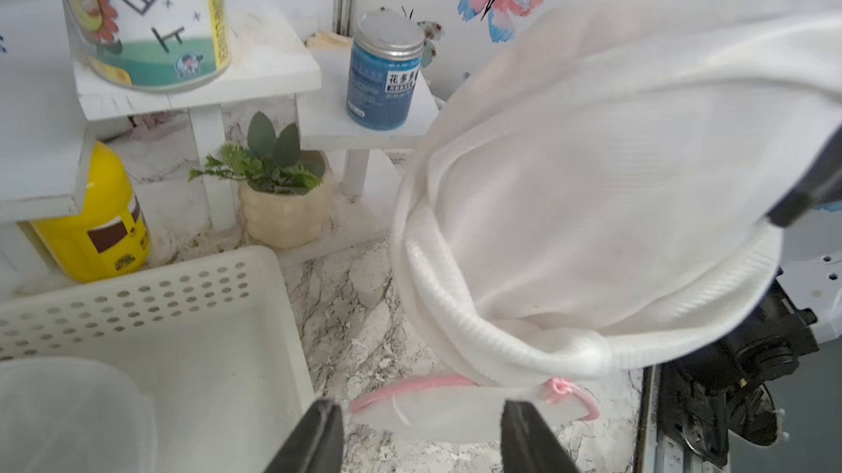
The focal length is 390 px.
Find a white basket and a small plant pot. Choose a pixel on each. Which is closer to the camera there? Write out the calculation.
White basket: at (191, 324), depth ≈ 36.0 cm
Small plant pot: at (285, 220), depth ≈ 40.5 cm
Depths: 36.0 < 40.5
Closer to the camera: white basket
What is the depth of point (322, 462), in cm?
7.6
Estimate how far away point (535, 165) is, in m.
0.110
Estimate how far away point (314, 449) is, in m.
0.074
